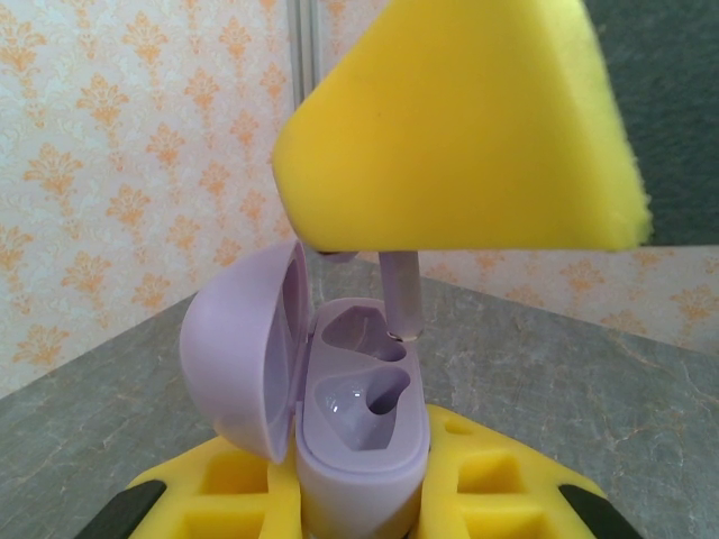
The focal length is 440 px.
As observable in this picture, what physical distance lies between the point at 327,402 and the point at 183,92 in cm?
61.2

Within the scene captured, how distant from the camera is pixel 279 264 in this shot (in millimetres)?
75

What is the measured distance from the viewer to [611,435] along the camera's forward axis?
0.43 m

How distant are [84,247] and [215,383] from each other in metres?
0.55

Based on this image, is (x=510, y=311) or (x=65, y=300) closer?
(x=65, y=300)

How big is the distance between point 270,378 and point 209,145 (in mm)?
633

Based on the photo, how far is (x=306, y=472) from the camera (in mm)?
60

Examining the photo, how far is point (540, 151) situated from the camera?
39 mm

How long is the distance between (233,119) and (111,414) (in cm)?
43.5

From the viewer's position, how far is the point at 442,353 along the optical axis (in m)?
0.55

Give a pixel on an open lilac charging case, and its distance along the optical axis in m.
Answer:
[362, 434], 0.070 m

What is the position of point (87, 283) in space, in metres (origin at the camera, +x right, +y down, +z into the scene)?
(-0.323, 0.016, 0.531)

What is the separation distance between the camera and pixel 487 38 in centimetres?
3.9

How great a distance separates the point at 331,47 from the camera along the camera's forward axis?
71.1 centimetres

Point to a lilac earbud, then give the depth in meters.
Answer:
(401,294), 0.070 meters

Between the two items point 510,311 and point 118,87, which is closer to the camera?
point 118,87

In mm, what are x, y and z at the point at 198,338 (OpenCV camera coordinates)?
(-22, 9, 61)

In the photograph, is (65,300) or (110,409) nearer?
(110,409)

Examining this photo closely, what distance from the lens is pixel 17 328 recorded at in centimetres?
47.7
